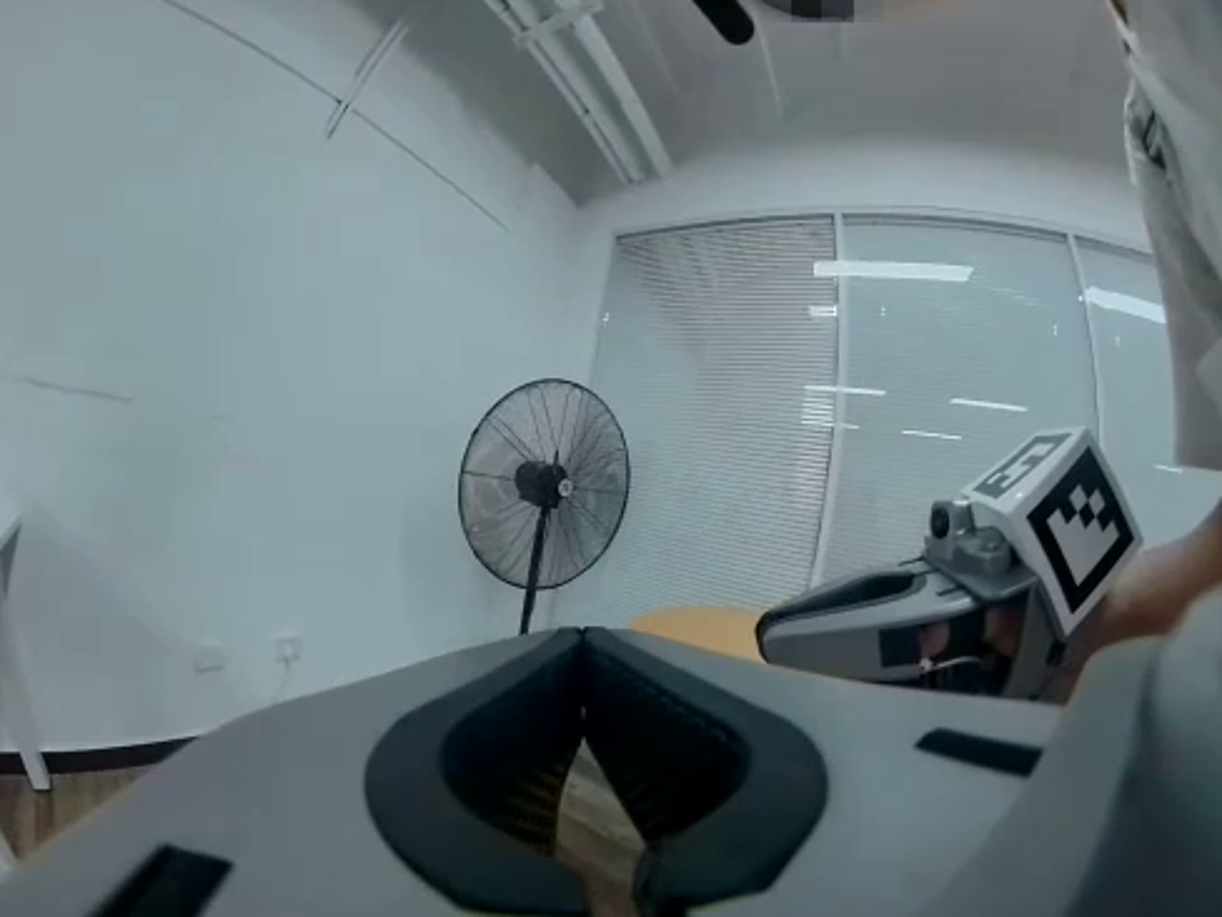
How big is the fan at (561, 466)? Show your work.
Real size ≈ 74.2 cm
Edges: (477, 552), (611, 417)
Size in pixels = √((611 - 477)² + (552 - 417)²) = 190 px
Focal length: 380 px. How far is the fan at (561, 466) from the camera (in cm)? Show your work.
Depth = focal length · real size / size in pixels = 380 · 74.2 / 190 = 148.4 cm
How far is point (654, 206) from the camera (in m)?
1.875
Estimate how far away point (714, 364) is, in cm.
161.8
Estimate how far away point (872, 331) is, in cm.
129.2
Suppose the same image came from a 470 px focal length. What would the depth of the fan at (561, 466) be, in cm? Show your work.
Depth = focal length · real size / size in pixels = 470 · 74.2 / 190 = 183.5 cm
